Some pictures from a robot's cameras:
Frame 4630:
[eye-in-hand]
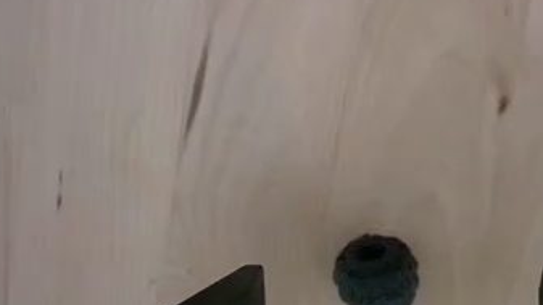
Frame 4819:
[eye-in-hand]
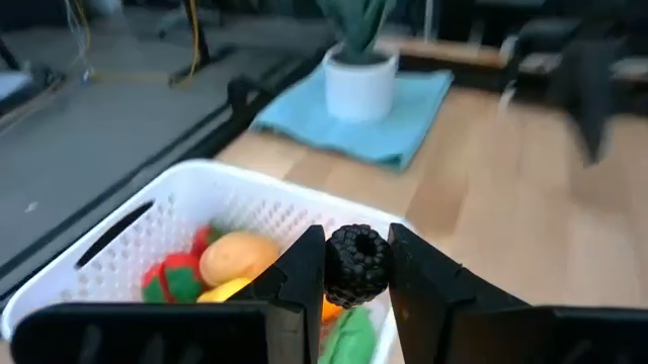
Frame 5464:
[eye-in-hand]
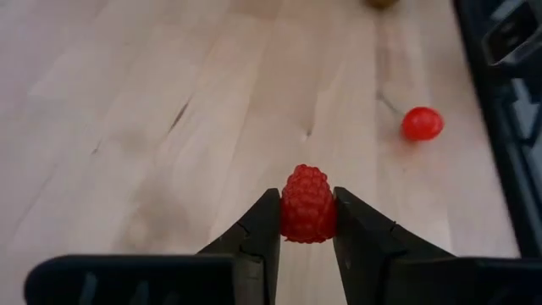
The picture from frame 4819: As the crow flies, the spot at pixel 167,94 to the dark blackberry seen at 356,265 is 261.0 cm.
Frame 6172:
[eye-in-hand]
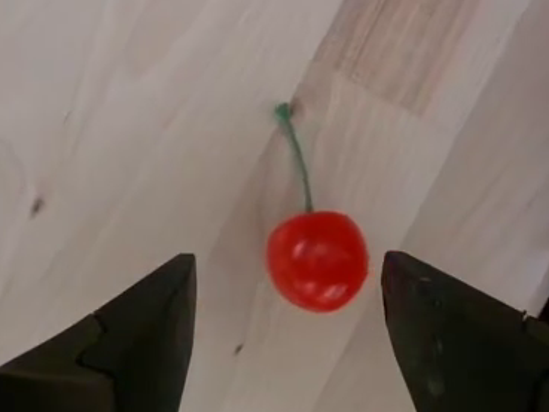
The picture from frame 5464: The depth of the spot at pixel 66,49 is 19.4 cm.
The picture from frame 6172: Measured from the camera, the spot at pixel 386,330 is 8.9 cm away.
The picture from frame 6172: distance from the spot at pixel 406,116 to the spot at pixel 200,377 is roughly 9.5 cm
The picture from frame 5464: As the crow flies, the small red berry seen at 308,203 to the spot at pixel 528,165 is 21.1 cm.
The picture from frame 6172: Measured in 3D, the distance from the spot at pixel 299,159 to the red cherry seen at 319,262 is 3.2 cm.
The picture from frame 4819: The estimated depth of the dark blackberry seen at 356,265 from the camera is 9.2 cm.
